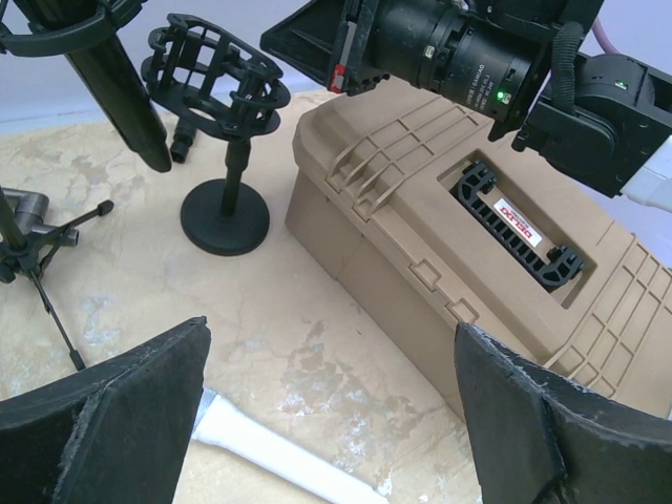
Prompt: How far from the camera would you say the point at (391, 419) is? Use a full sentence.
Response: From where the picture was taken, the point at (391, 419) is about 522 millimetres away.

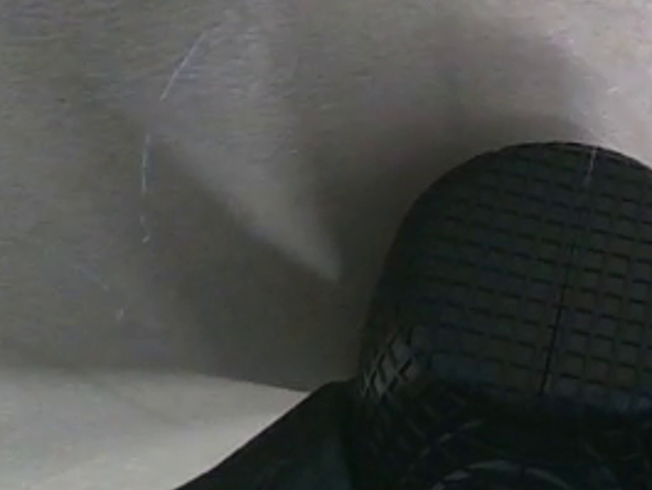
Prompt: How far from the camera would you say the point at (242, 464) is? Use a full sentence.
Response: From where the picture was taken, the point at (242, 464) is about 114 millimetres away.

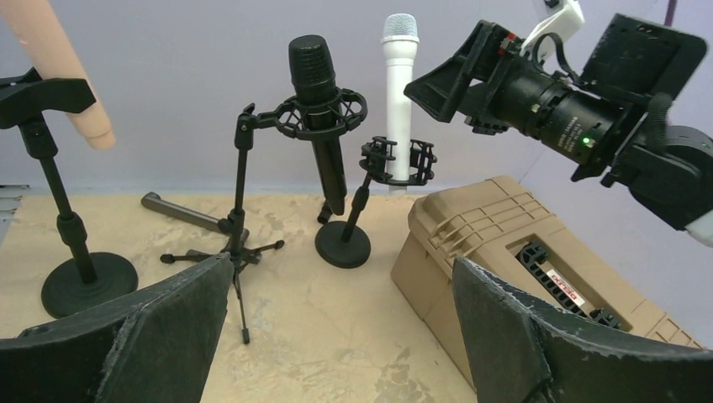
Prompt: How far from the camera would you say the point at (81, 258) is? Use a full sentence.
Response: From where the picture was taken, the point at (81, 258) is about 457 millimetres away.

